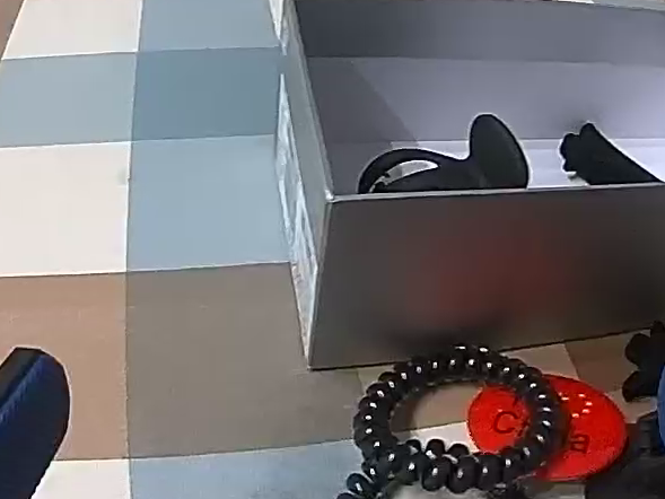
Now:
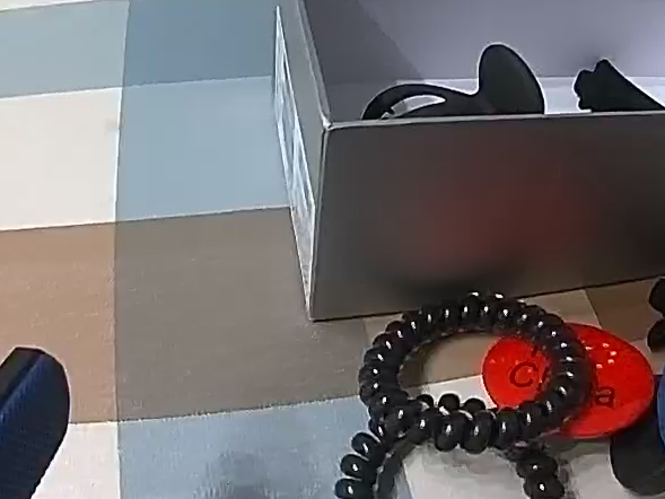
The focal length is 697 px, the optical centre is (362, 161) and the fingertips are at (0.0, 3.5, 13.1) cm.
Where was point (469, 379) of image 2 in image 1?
[455, 425]
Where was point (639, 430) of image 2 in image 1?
[612, 473]
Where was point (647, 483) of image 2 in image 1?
out of view
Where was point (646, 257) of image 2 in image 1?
[623, 313]
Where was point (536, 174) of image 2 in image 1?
[521, 240]
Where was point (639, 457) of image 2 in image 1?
out of view
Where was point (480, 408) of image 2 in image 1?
[464, 452]
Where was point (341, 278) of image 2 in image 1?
[338, 332]
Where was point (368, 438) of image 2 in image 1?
[361, 478]
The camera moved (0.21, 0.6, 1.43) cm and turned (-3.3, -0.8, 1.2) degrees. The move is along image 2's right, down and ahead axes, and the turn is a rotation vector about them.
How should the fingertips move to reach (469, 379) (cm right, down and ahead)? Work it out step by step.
Same point in image 1: (455, 425)
Lens distortion: too large to triangulate
Depth by eye ≈ 16.8 cm
Right of the camera ≈ 2.7 cm
Down from the camera ≈ 5.5 cm
Offset = (right, down, depth) − fingertips = (2.7, 5.5, 16.8) − (0.0, 3.5, 13.1) = (2.7, 2.0, 3.7) cm
Is that point where the fingertips would close? no
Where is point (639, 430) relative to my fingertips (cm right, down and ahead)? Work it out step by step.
Same point in image 1: (612, 473)
Lens distortion: significant, but it mostly cancels in the depth
Without the rotation = (612, 473) rotated by (3.3, 0.8, -1.2) degrees = (623, 422)
Shift in x = 623 − 639 = -16 px
Pixels from centre = 623 − 362 = 261 px
Depth = (focal length × move right − pixels from centre × move ahead) ÷ shift = (697 × 0.21 − 261 × 1.43) ÷ (-16) = (146.37 − 373.23) ÷ (-16) = -226.86 ÷ (-16) = 14.2 cm
Right of the camera ≈ 6.3 cm
Down from the camera ≈ 6.2 cm
Offset = (right, down, depth) − fingertips = (6.3, 6.2, 14.2) − (0.0, 3.5, 13.1) = (6.3, 2.7, 1.1) cm
Is that point where the fingertips would close? no
